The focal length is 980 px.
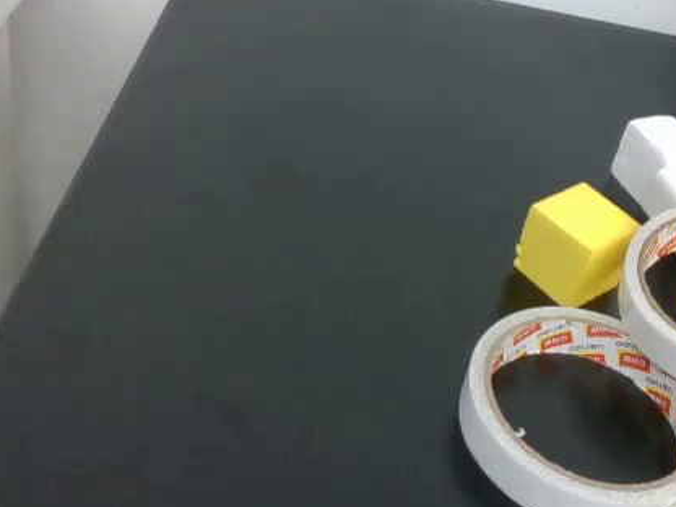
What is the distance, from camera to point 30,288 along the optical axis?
1.252 feet

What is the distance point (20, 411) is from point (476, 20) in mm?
404

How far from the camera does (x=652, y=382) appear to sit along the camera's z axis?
0.38 metres

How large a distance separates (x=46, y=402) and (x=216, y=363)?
60 mm

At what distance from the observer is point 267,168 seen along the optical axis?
0.47 meters

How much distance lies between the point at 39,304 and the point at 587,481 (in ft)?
0.69

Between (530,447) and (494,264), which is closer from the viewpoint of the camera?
(530,447)

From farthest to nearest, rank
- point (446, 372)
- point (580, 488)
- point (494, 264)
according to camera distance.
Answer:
point (494, 264)
point (446, 372)
point (580, 488)

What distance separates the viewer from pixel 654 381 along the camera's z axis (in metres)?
0.38

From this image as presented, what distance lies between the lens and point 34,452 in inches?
12.81

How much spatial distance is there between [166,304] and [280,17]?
25.8cm

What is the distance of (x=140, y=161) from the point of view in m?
0.46

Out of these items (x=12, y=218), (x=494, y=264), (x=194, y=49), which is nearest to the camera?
(x=494, y=264)

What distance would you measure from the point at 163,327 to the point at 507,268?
0.15 metres

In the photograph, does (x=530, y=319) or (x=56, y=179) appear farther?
(x=56, y=179)

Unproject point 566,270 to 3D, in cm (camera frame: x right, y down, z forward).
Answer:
(9.7, 0.7, 41.0)

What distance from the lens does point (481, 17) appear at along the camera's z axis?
0.63 meters

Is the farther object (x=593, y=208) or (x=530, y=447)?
(x=593, y=208)

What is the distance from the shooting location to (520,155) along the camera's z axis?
510 mm

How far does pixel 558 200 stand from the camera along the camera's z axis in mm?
418

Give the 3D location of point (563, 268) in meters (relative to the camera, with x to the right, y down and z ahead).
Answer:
(0.095, 0.007, 0.411)

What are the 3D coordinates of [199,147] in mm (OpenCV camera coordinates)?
(-66, -51, 471)

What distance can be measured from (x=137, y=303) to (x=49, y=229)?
0.180ft
